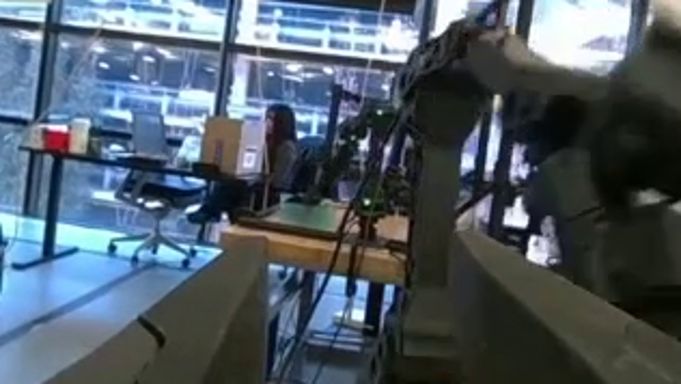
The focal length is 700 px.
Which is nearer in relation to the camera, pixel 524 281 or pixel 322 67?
pixel 524 281

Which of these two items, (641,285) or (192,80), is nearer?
(641,285)

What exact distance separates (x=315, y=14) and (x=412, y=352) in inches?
171.07

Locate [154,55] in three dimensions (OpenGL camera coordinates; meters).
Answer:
(-1.344, 0.985, -4.907)

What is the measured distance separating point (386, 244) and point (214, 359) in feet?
6.360

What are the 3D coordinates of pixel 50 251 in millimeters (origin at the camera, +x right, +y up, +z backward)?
(-2010, -410, -4757)

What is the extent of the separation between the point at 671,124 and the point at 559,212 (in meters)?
0.083

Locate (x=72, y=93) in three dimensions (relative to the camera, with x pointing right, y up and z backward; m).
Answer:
(-1.966, 0.716, -4.966)

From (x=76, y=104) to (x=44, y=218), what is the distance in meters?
0.863

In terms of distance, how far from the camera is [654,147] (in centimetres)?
35.8

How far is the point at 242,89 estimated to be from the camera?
486.6 cm

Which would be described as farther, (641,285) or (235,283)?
(641,285)

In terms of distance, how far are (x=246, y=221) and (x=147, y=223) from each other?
2.797 meters

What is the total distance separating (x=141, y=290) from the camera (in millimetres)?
4232

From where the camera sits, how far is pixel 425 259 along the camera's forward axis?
687 mm

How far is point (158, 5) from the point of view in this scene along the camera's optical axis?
488.3cm

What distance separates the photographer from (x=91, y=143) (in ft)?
14.385

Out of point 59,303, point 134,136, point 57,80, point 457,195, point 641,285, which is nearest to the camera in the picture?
point 641,285

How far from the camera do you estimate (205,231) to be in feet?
15.460

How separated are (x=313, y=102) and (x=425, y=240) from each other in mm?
4200

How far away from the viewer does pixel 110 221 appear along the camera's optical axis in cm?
478.5

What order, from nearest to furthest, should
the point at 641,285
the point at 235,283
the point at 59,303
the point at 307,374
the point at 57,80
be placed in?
the point at 235,283 < the point at 641,285 < the point at 307,374 < the point at 59,303 < the point at 57,80

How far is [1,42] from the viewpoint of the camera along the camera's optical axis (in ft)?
16.302
